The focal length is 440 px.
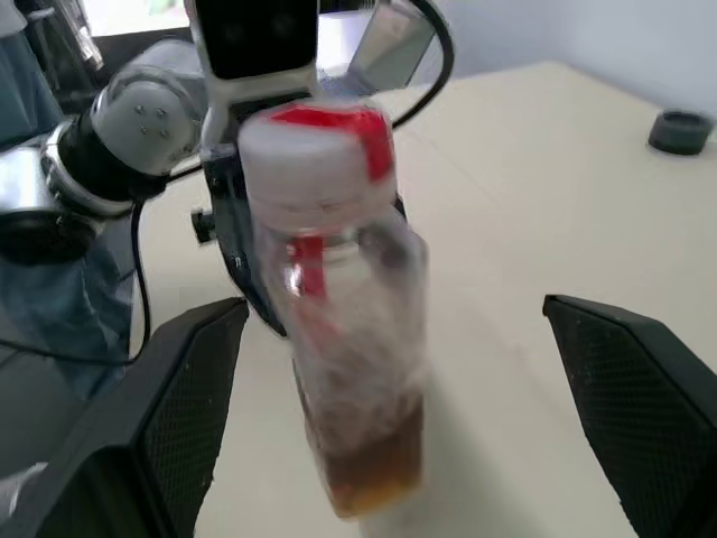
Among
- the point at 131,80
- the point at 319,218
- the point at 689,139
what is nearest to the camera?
the point at 319,218

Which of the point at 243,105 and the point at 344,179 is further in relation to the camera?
the point at 243,105

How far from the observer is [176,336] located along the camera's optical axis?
0.075m

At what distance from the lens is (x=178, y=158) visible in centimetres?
26.9

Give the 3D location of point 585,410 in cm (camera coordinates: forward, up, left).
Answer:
(8.7, -2.8, -4.7)

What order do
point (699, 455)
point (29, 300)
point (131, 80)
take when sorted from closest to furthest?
point (699, 455) < point (131, 80) < point (29, 300)

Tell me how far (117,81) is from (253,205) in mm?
194

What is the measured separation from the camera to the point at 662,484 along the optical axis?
2.58 inches

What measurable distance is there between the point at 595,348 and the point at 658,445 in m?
0.021

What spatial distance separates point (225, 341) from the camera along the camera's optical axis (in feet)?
0.286

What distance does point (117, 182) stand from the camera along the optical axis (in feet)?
0.910

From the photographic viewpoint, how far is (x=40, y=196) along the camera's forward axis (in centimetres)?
29.1

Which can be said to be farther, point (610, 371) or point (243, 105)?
point (243, 105)

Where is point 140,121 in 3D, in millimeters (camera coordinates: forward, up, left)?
(246, 84, 119)

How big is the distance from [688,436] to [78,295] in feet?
3.320

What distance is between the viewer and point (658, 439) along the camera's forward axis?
67 millimetres

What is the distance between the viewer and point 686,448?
6.1 centimetres

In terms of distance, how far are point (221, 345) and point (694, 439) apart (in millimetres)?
77

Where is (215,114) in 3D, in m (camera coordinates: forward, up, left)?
(0.182, 0.065, 0.057)

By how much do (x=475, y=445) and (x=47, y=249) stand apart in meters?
0.320

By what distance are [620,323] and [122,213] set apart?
315 mm

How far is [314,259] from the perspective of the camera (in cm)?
11.1

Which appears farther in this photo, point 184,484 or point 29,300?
point 29,300
